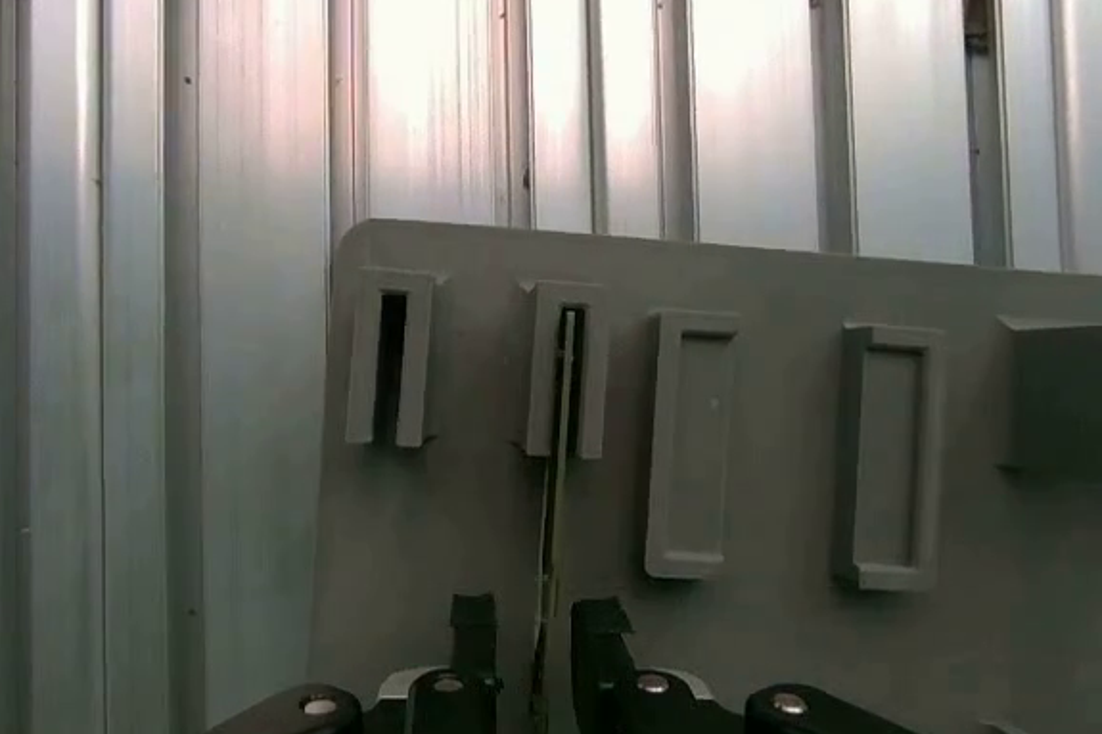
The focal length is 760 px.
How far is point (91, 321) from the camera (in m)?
0.180
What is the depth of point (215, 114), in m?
0.183
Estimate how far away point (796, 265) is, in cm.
17.7
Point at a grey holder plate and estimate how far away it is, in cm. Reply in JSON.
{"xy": [826, 493], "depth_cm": 17.5}
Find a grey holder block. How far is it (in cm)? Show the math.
Pixel: (892, 403)
Opposite edges: (884, 589), (895, 328)
Span in the image = sqrt((895 - 884)^2 + (589 - 328)^2) = 261 px
Real span: about 5.7 cm
Distance = focal length * real span / span in the image = 760 * 5.7 / 261 = 16.6 cm
